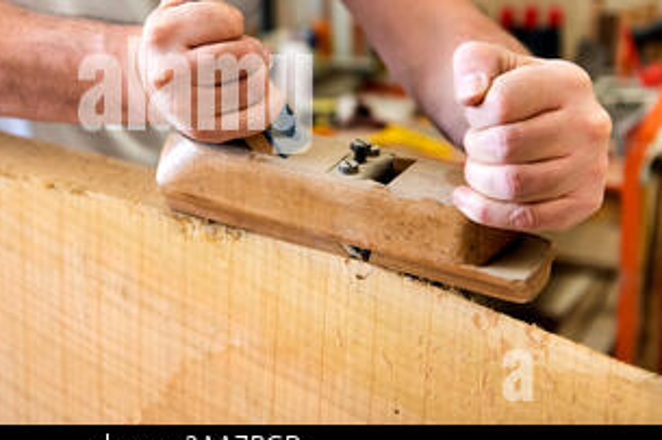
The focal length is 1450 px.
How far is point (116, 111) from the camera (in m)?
0.87
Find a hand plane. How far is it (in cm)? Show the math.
Pixel: (352, 206)
Edge pixels: (161, 154), (548, 263)
Span in pixels = √((548 − 161)² + (263 − 154)²) = 402 px
Physical span ≈ 22.0 cm
Depth = focal length × physical span ÷ span in pixels = 1450 × 22.0 ÷ 402 = 79.4 cm
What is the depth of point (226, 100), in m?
0.80
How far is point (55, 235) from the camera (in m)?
0.85
